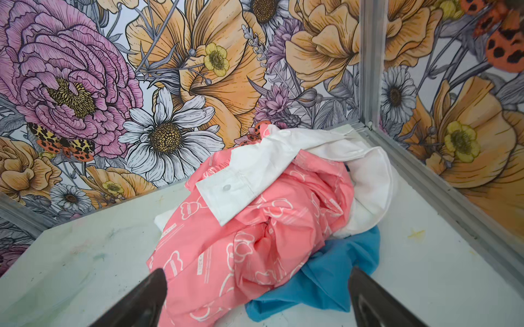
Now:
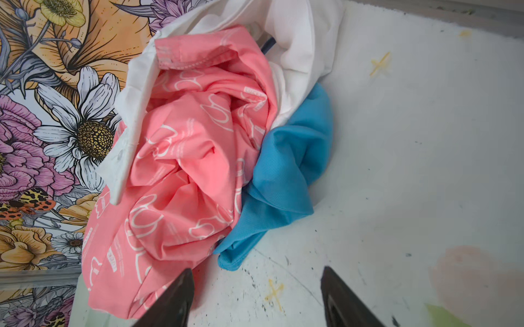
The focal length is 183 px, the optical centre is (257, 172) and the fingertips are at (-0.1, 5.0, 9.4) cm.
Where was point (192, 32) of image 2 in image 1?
[316, 151]
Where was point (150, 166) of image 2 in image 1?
[254, 213]
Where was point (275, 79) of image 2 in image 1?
[351, 205]
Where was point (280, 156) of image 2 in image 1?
[344, 260]
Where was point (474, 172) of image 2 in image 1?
out of view
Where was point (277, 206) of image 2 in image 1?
[326, 291]
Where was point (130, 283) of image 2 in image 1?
[210, 292]
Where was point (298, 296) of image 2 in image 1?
out of view
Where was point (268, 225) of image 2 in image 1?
[306, 300]
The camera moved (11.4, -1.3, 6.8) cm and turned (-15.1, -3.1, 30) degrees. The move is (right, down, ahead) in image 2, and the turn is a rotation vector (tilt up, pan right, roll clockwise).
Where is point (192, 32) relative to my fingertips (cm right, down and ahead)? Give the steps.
Same point in image 1: (316, 151)
Lens distortion: small
Corrected for the turn = (316, 151) rotated by (15.1, 3.1, -30) degrees = (299, 67)
Parallax in x = 299 − 192 = 107 px
Pixels from centre = 299 − 257 = 42 px
Depth = (focal length × move right − pixels from centre × move ahead) / parallax = (183 × 11.4 − 42 × 6.8) / 107 = (2086.2 − 285.6) / 107 = 1800.6 / 107 = 16.8 cm
Right of the camera ≈ -5.9 cm
Down from the camera ≈ -12.1 cm
From the fingertips = (right, down, depth) − fingertips = (-5.9, -12.1, 16.8) − (-0.1, 5.0, 9.4) = (-5.8, -17.1, 7.4) cm
Would closing now pinch that exact spot? no
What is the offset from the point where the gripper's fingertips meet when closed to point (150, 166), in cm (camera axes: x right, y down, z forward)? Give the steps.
Same point in image 1: (254, 213)
Lens distortion: small
Corrected for the turn = (254, 213) rotated by (15.1, 3.1, -30) degrees = (272, 160)
Parallax in x = 272 − 150 = 122 px
Pixels from centre = 272 − 257 = 15 px
Depth = (focal length × move right − pixels from centre × move ahead) / parallax = (183 × 11.4 − 15 × 6.8) / 122 = (2086.2 − 102) / 122 = 1984.2 / 122 = 16.3 cm
Right of the camera = (x − centre x) × depth / focal length = (150 − 257) × 16.3 / 183 = -9.5 cm
Down from the camera = (y − centre y) × depth / focal length = (166 − 172) × 16.3 / 183 = -0.5 cm
From the fingertips = (right, down, depth) − fingertips = (-9.5, -0.5, 16.3) − (-0.1, 5.0, 9.4) = (-9.4, -5.5, 6.9) cm
Would closing now pinch that exact spot? no
